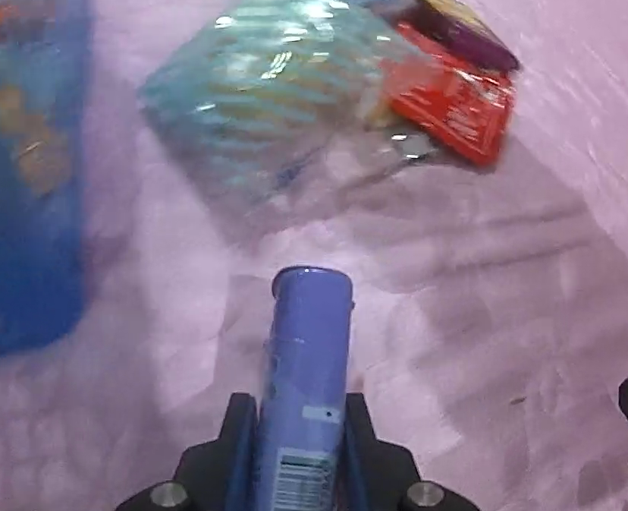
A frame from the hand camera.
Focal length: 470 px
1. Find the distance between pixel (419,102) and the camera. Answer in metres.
0.166 metres
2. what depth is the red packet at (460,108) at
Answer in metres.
0.167 metres
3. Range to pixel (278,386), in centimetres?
9.6 centimetres
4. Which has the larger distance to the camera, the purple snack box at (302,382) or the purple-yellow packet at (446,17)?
the purple-yellow packet
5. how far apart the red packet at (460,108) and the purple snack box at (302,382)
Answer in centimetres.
12.5 centimetres
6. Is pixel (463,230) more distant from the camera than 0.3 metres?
no
